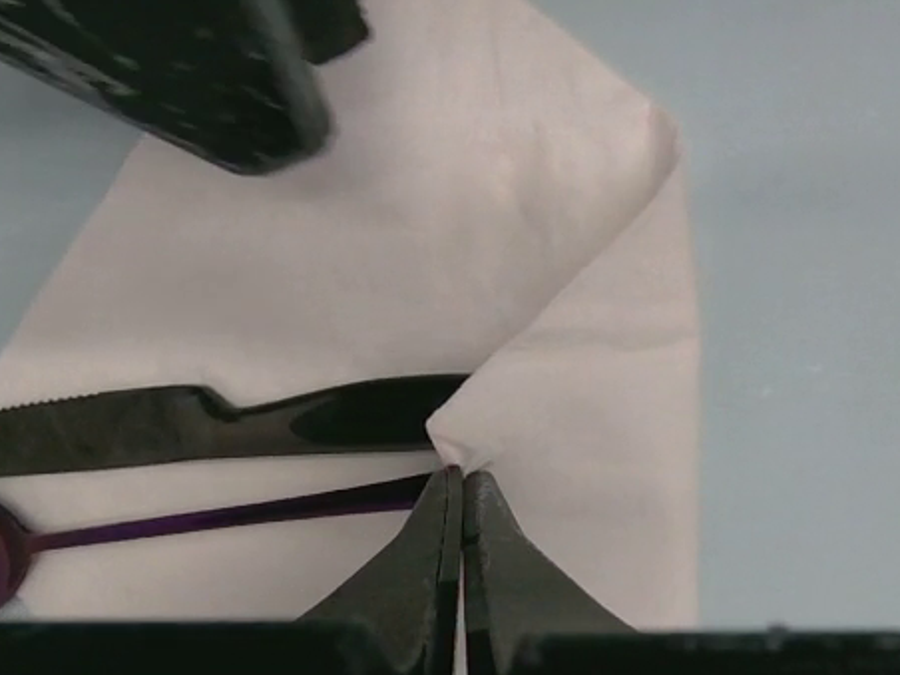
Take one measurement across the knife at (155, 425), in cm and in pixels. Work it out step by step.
Physical span ≈ 1.9 cm
Opposite edges: (153, 387), (158, 462)
Span in pixels = √((158 - 153)² + (462 - 387)²) = 75 px
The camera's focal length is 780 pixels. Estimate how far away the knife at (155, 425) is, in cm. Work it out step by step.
Distance = focal length · physical span / span in pixels = 780 · 1.9 / 75 = 19.8 cm
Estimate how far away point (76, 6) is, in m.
0.084
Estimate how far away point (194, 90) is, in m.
0.091
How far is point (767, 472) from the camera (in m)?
0.169
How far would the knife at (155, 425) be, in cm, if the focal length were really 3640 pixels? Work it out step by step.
Distance = focal length · physical span / span in pixels = 3640 · 1.9 / 75 = 92.2 cm
